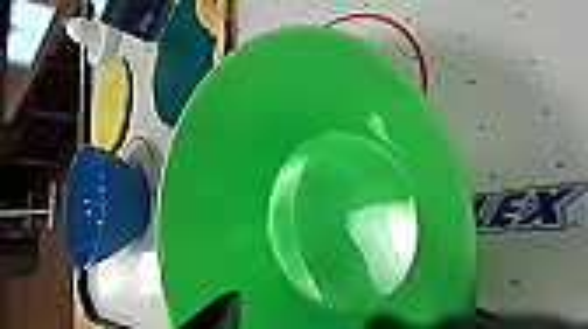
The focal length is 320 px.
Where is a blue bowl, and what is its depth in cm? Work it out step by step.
Position in the image: (106, 194)
Endpoints: (108, 152), (108, 257)
Size in the image = 257 - 152 = 105 px
Physical size ~ 12.3 cm
Depth = focal length * physical size / size in the image = 320 * 12.3 / 105 = 37.5 cm
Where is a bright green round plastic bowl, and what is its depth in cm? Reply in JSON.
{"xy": [316, 218], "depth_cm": 21.7}
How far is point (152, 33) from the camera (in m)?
0.403
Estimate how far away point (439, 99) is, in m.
0.174
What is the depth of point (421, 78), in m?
0.181
